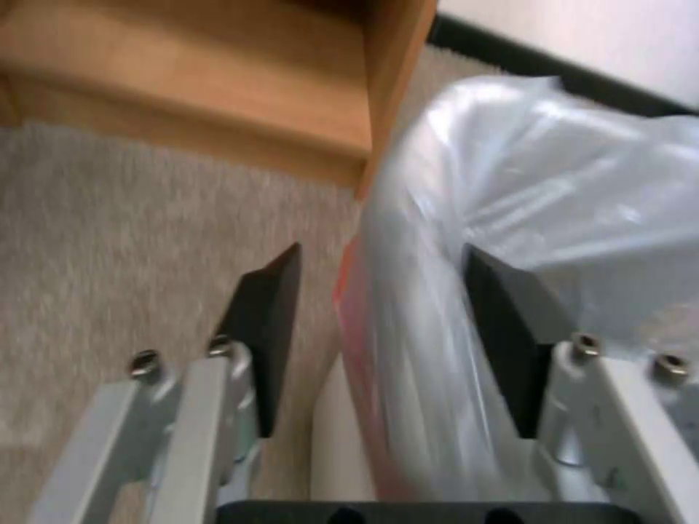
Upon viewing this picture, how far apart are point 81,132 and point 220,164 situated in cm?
14.0

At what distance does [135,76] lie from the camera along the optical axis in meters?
0.335

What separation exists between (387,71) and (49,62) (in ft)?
1.032

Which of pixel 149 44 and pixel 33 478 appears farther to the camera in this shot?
pixel 149 44

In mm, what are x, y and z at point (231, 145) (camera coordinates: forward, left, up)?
(381, 128, 94)

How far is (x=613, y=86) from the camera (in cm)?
71.6

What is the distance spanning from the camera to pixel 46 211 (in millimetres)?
328

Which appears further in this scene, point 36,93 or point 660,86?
point 660,86

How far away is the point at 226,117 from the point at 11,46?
0.182 m

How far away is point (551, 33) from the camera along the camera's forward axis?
0.637 meters

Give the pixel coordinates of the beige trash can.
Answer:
(328, 452)

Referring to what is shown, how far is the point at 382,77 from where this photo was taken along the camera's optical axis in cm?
38.3

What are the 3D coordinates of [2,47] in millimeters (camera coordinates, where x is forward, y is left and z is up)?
(304, 300, 138)

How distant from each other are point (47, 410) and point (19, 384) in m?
0.027

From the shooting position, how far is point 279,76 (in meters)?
0.390

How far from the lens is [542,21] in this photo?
62.2 cm

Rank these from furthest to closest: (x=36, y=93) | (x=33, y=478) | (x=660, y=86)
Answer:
(x=660, y=86), (x=36, y=93), (x=33, y=478)

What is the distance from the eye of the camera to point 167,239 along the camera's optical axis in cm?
35.0
